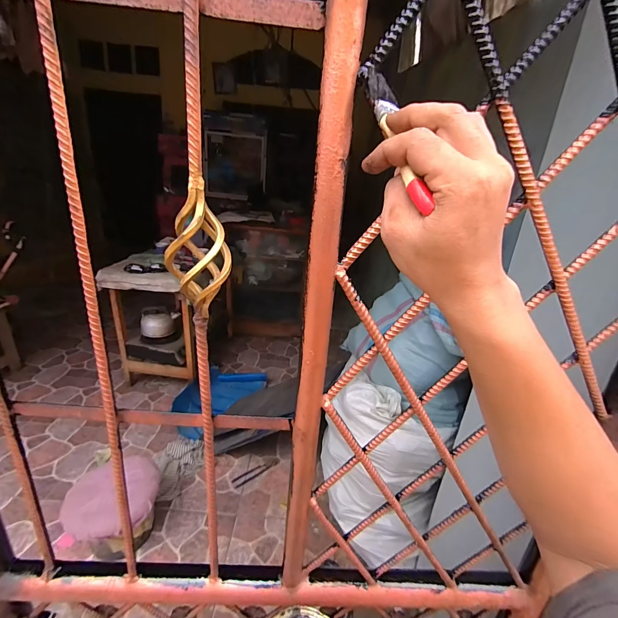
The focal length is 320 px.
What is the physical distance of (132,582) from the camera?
1.599ft

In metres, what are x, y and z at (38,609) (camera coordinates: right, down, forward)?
(-0.447, 0.497, 0.531)

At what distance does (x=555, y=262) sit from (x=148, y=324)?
1951mm

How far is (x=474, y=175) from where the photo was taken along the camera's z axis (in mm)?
170

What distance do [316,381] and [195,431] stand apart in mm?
1507

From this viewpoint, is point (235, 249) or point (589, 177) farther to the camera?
point (235, 249)

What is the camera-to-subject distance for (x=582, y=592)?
20.8 cm

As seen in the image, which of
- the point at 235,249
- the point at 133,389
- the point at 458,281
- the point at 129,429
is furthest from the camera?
the point at 235,249

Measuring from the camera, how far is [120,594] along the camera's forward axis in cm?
48.1

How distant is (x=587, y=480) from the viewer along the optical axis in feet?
0.69

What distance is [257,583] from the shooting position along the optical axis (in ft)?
1.65

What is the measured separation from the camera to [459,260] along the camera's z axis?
18.6 cm

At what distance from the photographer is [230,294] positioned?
2.61 m

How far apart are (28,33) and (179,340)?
1960 millimetres

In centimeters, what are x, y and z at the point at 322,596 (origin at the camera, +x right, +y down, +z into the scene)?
(2.1, 44.9, 50.0)

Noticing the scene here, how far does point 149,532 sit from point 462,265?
1575 mm

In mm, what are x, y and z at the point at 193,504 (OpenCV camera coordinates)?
(-499, 841, 1380)

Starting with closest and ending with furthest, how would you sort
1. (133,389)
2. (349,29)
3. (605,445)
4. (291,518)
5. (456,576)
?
(605,445), (349,29), (291,518), (456,576), (133,389)

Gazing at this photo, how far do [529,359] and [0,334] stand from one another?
274.8 centimetres

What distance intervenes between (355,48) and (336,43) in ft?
0.05

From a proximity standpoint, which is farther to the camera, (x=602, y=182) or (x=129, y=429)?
(x=129, y=429)

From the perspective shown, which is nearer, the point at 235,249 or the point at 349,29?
the point at 349,29

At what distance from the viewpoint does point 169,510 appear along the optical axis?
4.443 feet
